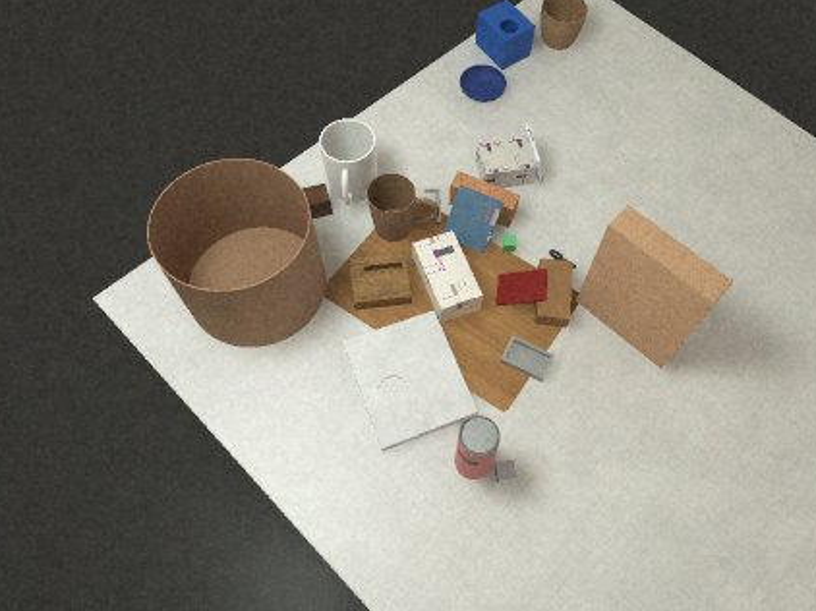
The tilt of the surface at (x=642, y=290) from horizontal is 90°.
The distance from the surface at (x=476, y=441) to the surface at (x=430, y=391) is 17.0 centimeters.
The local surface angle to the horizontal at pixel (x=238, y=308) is 90°.
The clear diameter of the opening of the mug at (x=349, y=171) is 8.2 centimeters.
